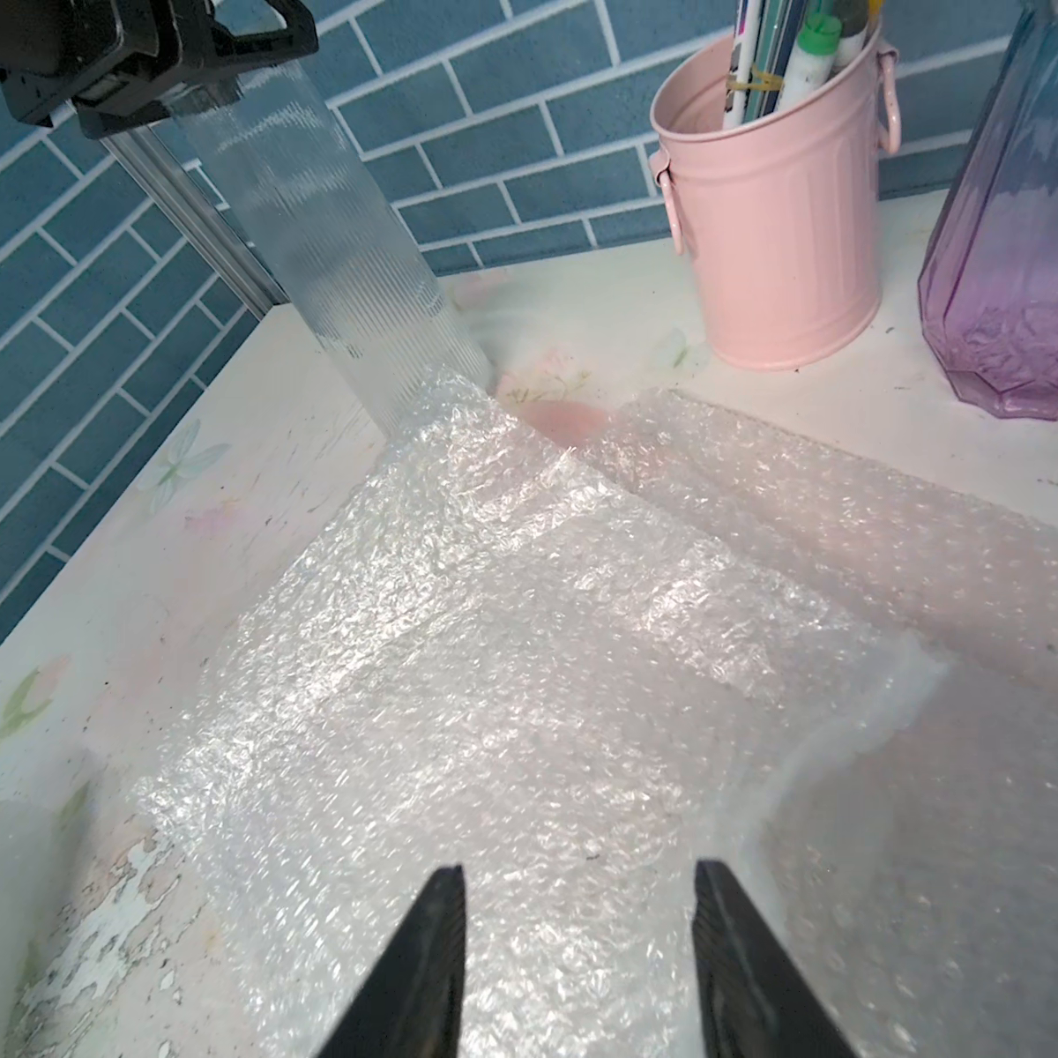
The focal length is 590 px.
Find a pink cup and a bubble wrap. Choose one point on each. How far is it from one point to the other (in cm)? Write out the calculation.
Pink cup: at (769, 189), depth ~ 24.5 cm
Bubble wrap: at (522, 685), depth ~ 26.7 cm
Gap across the image ~ 22.1 cm
Depth gap = 26.7 - 24.5 = 2.2 cm
Straight-line distance = sqrt(gap across the image**2 + depth gap**2) = sqrt(22.1**2 + 2.2**2) = 22.2 cm
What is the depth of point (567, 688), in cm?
25.8
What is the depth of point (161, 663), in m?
0.400
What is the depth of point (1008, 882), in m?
0.170
